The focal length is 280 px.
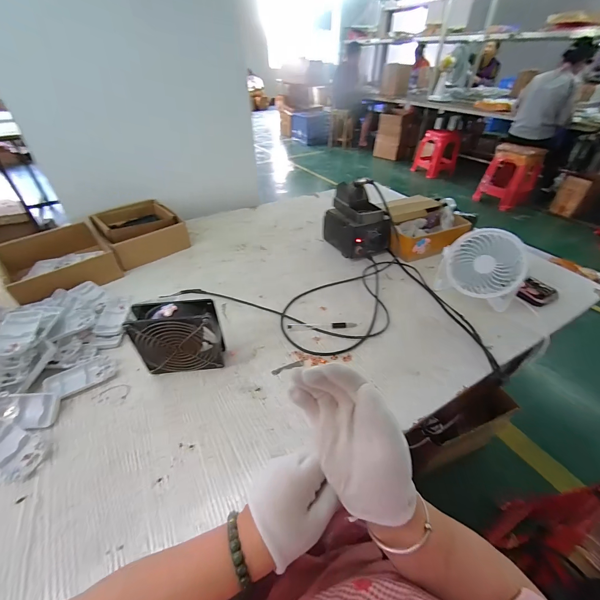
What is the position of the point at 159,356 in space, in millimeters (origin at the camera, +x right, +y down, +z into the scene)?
(-213, 85, 431)

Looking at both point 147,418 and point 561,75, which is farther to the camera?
point 561,75

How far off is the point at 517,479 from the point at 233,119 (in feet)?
5.58

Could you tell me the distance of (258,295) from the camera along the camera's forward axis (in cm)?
61.2

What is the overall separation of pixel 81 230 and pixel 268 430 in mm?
700

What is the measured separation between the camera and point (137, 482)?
1.142 ft

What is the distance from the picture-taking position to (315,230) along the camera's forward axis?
81.6 cm

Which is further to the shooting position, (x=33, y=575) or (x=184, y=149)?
(x=184, y=149)

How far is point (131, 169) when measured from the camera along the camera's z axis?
1.01 meters

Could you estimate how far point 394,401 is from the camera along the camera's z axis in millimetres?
426

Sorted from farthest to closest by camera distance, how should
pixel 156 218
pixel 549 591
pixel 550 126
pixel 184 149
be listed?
pixel 550 126
pixel 184 149
pixel 156 218
pixel 549 591

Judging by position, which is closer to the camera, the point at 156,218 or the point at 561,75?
the point at 156,218

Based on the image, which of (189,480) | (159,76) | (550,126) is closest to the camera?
(189,480)

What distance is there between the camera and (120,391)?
441mm

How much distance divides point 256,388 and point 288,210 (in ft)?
2.07

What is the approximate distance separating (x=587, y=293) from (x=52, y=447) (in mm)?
982

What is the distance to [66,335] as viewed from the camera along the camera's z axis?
48.1 cm

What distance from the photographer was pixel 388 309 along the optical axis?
56.8 cm

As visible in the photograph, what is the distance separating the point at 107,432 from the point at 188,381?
0.12m

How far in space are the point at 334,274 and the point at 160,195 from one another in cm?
84.8

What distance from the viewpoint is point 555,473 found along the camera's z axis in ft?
3.34

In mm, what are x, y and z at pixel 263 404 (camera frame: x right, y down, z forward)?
(-55, 157, 427)

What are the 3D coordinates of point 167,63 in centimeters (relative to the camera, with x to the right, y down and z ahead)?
(-44.5, -79.7, 95.9)
